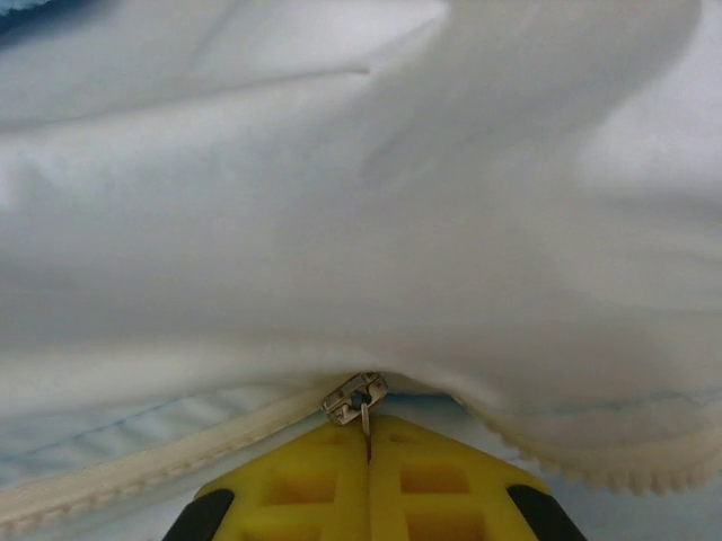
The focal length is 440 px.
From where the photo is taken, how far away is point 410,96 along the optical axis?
13.8 centimetres

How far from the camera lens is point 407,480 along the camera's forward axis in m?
0.070

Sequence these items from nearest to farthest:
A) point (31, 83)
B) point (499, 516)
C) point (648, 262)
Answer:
point (499, 516) → point (648, 262) → point (31, 83)

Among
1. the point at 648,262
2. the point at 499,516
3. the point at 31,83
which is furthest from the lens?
the point at 31,83

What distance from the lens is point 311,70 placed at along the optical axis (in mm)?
136

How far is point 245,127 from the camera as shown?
0.436 feet

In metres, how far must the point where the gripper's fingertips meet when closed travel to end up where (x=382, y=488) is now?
0.030

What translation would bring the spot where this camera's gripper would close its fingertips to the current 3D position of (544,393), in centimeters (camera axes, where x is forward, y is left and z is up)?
(1.9, -4.5, 0.4)

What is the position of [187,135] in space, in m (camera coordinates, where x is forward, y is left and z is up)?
(0.131, 0.053, 0.040)

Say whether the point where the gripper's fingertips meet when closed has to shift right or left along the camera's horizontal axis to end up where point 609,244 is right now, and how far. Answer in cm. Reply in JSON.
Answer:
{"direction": "right", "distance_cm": 6.7}

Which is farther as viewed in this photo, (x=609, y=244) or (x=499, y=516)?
(x=609, y=244)

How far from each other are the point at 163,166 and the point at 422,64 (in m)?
0.086

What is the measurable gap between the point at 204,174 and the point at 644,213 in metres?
0.128

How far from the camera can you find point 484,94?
139 millimetres

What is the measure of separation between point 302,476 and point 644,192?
119 millimetres

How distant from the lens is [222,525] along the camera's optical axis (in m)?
0.056

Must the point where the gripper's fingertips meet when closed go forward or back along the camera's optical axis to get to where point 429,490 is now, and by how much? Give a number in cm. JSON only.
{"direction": "back", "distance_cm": 2.1}

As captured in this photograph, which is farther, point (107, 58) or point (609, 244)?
point (107, 58)

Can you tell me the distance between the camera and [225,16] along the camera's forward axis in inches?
5.73

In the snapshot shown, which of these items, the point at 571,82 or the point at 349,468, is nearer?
the point at 349,468

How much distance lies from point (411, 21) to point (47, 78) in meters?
0.119

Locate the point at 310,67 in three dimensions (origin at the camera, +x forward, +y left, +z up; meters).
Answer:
(0.137, 0.017, 0.063)

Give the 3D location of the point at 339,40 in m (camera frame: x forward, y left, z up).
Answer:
(0.138, 0.008, 0.073)

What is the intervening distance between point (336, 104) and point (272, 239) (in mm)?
48

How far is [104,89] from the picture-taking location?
141 millimetres

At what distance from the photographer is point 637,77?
138mm
